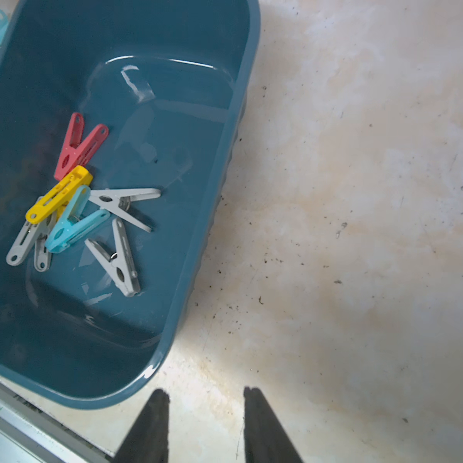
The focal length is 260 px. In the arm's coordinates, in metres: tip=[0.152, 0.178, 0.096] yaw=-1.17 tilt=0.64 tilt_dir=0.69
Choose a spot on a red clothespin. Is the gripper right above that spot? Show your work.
Red clothespin: at (78, 151)
Where the gripper would land: (236, 339)
Offset right in the image ≈ -0.124 m
Offset up in the image ≈ 0.132 m
Image right, in the arm's axes = (cos(yaw), sin(yaw)) = (cos(-1.17), sin(-1.17)) = (0.390, -0.921)
Image up, in the arm's axes = (-sin(yaw), cos(yaw)) = (0.921, 0.390)
Move = offset right × image right + offset up × image up = -0.124 × (0.390, -0.921) + 0.132 × (0.921, 0.390) = (0.073, 0.166) m
New position = tip + move = (0.152, 0.178) + (0.073, 0.166) = (0.225, 0.344) m
Length of the move = √(0.073² + 0.166²) = 0.181 m
Lined up (within 0.02 m)? 0.181 ≥ 0.02, so no
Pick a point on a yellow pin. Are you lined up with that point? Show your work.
Yellow pin: at (57, 198)
Where the gripper would land: (236, 339)
Offset right in the image ≈ -0.132 m
Offset up in the image ≈ 0.094 m
Image right, in the arm's axes = (cos(yaw), sin(yaw)) = (cos(-1.17), sin(-1.17)) = (0.390, -0.921)
Image up, in the arm's axes = (-sin(yaw), cos(yaw)) = (0.921, 0.390)
Move = offset right × image right + offset up × image up = -0.132 × (0.390, -0.921) + 0.094 × (0.921, 0.390) = (0.035, 0.158) m
New position = tip + move = (0.152, 0.178) + (0.035, 0.158) = (0.187, 0.336) m
Length of the move = √(0.035² + 0.158²) = 0.162 m
Lined up (within 0.02 m)? 0.162 ≥ 0.02, so no
